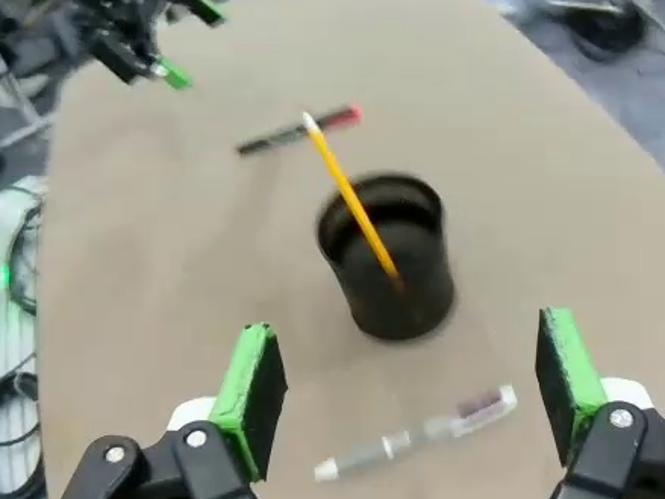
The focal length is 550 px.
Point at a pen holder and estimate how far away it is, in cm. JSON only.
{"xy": [370, 296], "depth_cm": 33.9}
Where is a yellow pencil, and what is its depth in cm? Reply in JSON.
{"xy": [347, 193], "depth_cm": 32.8}
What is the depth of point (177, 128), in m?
0.590
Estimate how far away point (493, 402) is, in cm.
34.8
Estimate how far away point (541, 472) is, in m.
0.320
